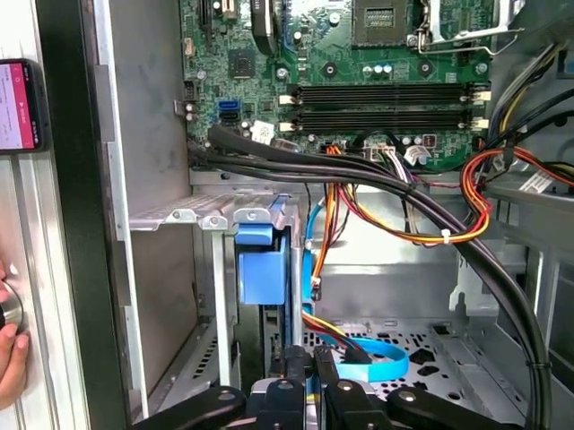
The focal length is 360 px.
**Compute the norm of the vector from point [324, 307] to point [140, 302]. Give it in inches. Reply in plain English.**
The Euclidean distance from point [324, 307] to point [140, 302] measures 7.0 inches.

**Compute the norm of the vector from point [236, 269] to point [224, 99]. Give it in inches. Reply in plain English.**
The Euclidean distance from point [236, 269] to point [224, 99] measures 6.8 inches.

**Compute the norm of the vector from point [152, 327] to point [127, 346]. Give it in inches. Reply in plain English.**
The Euclidean distance from point [152, 327] to point [127, 346] measures 2.5 inches.

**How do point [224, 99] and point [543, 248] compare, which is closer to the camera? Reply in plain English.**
Between point [224, 99] and point [543, 248], the one more in the foreground is point [543, 248].

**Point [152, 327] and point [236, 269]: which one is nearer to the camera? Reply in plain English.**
In the comparison between point [152, 327] and point [236, 269], the closer to the camera is point [236, 269].

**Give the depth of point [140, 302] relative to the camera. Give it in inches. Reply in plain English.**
Point [140, 302] sits 8.7 inches from the camera.

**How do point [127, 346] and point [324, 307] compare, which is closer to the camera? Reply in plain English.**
Point [127, 346] and point [324, 307] differ in depth, and the closer of them is point [127, 346].

